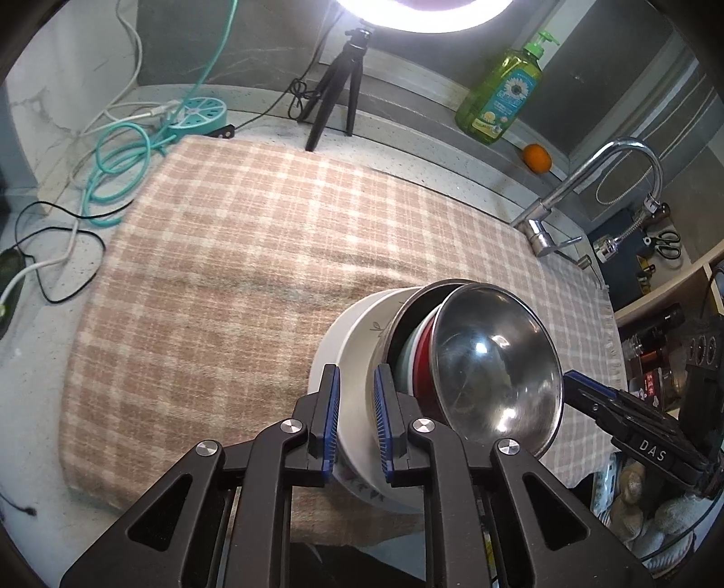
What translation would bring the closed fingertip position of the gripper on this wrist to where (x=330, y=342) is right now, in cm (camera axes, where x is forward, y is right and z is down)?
(8.0, -2.0, -0.3)

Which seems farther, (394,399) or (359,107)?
(359,107)

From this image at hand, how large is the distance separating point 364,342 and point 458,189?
418mm

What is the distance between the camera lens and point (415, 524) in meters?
0.193

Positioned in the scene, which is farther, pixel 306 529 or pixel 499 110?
pixel 499 110

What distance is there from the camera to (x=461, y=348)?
0.163 m

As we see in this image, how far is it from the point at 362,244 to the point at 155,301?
0.710ft

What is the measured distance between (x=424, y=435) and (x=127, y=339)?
24.2 centimetres

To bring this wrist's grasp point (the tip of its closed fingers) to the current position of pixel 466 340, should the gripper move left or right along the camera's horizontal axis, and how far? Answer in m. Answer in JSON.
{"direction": "right", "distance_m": 0.069}

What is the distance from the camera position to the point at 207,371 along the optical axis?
0.646ft

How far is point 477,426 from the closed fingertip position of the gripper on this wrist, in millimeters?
85

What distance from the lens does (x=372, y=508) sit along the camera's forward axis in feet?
0.623

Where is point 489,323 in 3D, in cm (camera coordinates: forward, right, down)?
(16.7, 8.7, 1.5)

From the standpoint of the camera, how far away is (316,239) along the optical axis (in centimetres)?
27.9

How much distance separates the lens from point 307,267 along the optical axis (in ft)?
0.853

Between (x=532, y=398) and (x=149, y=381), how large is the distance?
0.286 meters

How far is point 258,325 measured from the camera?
0.745 feet

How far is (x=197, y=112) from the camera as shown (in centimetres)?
31.9

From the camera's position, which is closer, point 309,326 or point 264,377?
point 264,377

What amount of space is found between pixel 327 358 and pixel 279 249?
122 millimetres

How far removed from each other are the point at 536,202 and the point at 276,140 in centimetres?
45.3

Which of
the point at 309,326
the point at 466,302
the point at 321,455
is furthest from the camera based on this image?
the point at 309,326

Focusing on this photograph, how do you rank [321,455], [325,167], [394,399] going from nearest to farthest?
[321,455], [394,399], [325,167]

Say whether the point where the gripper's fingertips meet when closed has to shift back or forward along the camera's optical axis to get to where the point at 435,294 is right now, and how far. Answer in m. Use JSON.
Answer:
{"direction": "forward", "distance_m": 0.035}

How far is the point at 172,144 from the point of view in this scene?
31.0 cm

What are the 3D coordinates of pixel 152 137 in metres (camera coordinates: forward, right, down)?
(0.305, -0.336, -0.267)

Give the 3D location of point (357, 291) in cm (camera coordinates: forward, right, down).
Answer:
(26.9, 0.0, -0.9)
